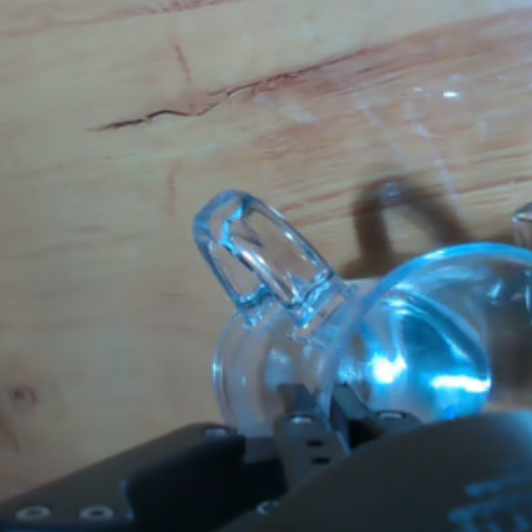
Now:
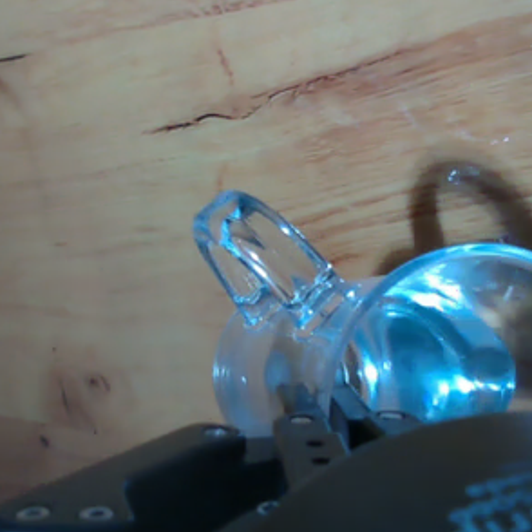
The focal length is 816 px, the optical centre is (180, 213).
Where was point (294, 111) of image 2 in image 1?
[252, 108]
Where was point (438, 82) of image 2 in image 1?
[398, 81]
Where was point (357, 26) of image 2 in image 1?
[320, 25]
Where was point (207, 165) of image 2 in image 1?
[157, 163]
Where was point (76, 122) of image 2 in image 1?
[13, 118]
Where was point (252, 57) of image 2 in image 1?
[211, 54]
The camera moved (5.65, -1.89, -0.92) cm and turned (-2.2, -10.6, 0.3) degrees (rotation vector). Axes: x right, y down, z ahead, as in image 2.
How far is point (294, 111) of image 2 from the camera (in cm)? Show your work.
Same point in image 1: (252, 108)
Lens distortion: small
Without the rotation = (252, 108) rotated by (2.2, 10.6, -0.3) degrees = (409, 71)
Shift in x = 409 - 294 = 115 px
Pixels from centre = 409 - 180 = 229 px
Depth = (focal length · move right - pixels from centre · move ahead) / shift = (816 · 5.65 - 229 · (-0.92)) / 115 = (4610.4 - (-210.68)) / 115 = 4821.08 / 115 = 41.9 cm
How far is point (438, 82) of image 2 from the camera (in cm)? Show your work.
Same point in image 1: (398, 81)
Lens distortion: small
Without the rotation = (398, 81) rotated by (2.2, 10.6, -0.3) degrees = (572, 36)
Shift in x = 572 - 438 = 134 px
Pixels from centre = 572 - 180 = 392 px
Depth = (focal length · move right - pixels from centre · move ahead) / shift = (816 · 5.65 - 392 · (-0.92)) / 134 = (4610.4 - (-360.64)) / 134 = 4971.04 / 134 = 37.1 cm
